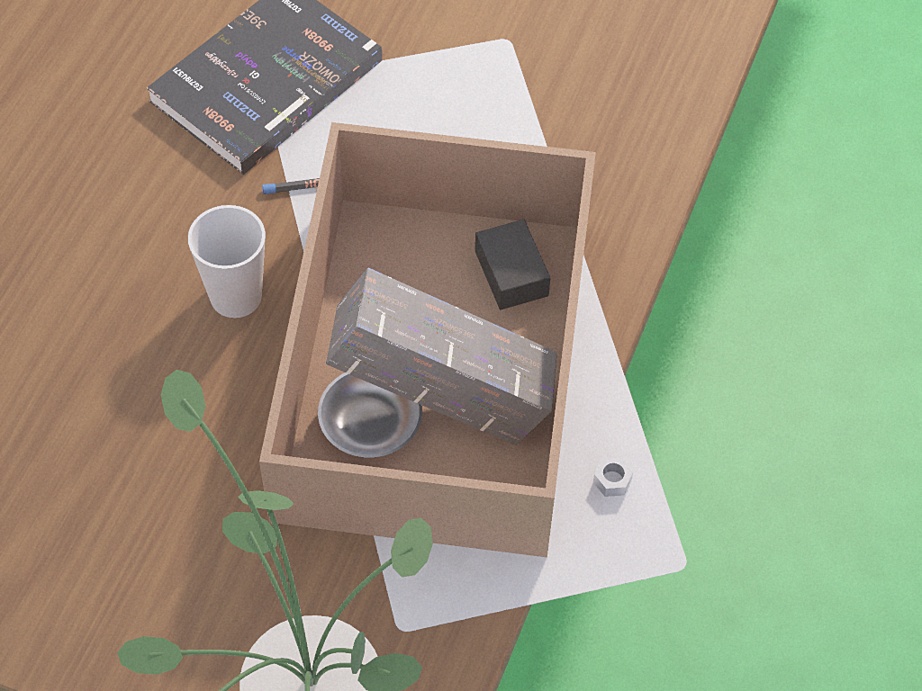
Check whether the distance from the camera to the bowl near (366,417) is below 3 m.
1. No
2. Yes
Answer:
2. Yes
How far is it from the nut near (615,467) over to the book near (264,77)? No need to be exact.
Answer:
0.6 m
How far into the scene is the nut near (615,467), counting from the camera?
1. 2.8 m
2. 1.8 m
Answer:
2. 1.8 m
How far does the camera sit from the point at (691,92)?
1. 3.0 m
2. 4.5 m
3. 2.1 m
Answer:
3. 2.1 m
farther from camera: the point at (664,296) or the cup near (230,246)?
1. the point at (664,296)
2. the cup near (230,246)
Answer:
1. the point at (664,296)
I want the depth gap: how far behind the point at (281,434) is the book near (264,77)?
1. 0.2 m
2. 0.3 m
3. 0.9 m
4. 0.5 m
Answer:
2. 0.3 m
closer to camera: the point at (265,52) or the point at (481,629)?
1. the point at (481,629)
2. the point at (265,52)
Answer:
1. the point at (481,629)
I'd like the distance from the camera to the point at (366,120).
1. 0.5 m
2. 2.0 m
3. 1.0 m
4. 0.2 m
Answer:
2. 2.0 m
